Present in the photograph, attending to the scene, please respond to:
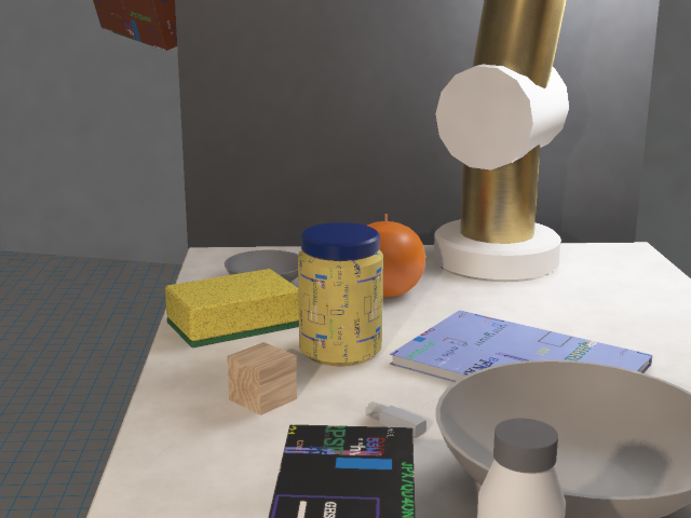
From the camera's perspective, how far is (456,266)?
1.028 metres

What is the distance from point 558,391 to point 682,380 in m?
0.152

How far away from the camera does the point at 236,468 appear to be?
2.123 feet

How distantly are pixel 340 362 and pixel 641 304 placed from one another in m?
0.339

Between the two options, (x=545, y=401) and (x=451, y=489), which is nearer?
(x=451, y=489)

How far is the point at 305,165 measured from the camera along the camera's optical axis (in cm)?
118.0

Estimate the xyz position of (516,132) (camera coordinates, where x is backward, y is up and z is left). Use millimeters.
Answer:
(-962, 129, -174)

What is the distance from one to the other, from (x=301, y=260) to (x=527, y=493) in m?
0.386

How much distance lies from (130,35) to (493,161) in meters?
0.548

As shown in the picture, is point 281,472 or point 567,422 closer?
point 281,472

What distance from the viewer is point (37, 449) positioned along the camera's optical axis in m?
2.441

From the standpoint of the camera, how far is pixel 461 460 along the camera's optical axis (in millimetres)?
576

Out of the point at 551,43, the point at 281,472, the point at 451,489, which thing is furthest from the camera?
the point at 551,43

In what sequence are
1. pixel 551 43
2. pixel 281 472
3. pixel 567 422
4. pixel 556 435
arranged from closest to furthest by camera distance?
pixel 556 435 < pixel 281 472 < pixel 567 422 < pixel 551 43

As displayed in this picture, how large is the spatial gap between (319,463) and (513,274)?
52.8 centimetres

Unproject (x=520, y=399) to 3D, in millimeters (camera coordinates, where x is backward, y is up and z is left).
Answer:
(-688, -103, -128)

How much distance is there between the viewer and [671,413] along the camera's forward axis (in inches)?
25.69

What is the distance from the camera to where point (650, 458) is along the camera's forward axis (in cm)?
64.2

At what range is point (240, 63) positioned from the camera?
1137mm

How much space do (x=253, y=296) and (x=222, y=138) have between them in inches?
14.14

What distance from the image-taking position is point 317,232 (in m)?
0.803

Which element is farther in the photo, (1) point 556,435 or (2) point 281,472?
(2) point 281,472

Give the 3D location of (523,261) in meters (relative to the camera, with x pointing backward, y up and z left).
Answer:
(-1.006, -0.003, -0.189)
